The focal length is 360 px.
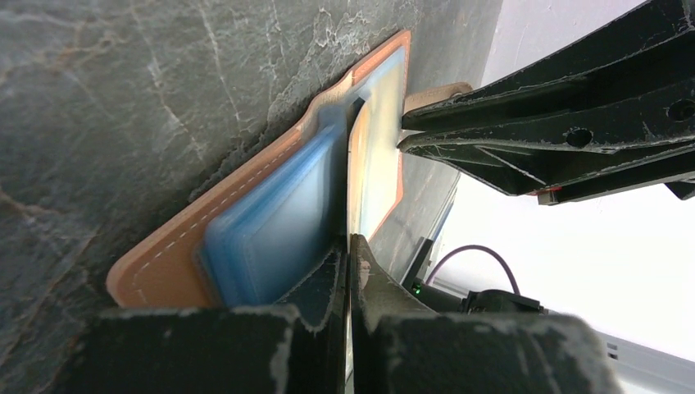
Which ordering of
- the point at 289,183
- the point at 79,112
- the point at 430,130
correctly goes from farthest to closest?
the point at 430,130 > the point at 289,183 > the point at 79,112

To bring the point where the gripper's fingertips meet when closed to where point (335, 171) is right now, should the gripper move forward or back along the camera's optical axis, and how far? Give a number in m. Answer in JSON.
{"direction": "back", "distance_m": 0.022}

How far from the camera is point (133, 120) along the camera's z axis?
6.3cm

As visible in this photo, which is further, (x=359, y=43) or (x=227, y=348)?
(x=359, y=43)

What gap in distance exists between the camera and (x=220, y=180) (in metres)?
0.09

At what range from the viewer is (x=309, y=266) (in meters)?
0.12

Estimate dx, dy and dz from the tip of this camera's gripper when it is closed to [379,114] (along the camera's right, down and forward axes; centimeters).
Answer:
(1.4, -5.7, 1.4)

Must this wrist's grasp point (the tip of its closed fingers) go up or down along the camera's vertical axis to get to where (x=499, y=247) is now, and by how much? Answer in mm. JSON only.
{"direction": "down", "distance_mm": 78}

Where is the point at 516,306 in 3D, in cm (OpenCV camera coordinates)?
(17.5, 11.6, 37.8)

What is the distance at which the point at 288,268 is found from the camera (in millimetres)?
110

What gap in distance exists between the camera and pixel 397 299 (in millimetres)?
81

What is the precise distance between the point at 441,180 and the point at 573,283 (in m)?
0.40

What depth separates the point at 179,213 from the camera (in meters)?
0.08

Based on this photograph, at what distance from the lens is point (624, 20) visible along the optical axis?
0.14 meters

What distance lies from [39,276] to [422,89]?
0.714 feet

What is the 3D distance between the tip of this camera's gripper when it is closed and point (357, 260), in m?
0.04

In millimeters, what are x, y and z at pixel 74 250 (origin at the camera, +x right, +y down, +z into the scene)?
(-48, 9, 61)

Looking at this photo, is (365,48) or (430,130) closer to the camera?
(365,48)

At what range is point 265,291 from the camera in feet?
0.33

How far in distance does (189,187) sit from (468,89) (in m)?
0.19

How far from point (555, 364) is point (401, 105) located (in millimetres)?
166

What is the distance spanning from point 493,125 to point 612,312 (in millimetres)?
659

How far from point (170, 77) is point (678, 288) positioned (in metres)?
0.76

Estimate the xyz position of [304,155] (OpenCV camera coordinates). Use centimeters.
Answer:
(-1.5, -1.3, 10.8)

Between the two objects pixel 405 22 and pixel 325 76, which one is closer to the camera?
pixel 325 76

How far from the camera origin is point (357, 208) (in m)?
0.16

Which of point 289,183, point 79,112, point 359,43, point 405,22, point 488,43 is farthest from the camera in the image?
point 488,43
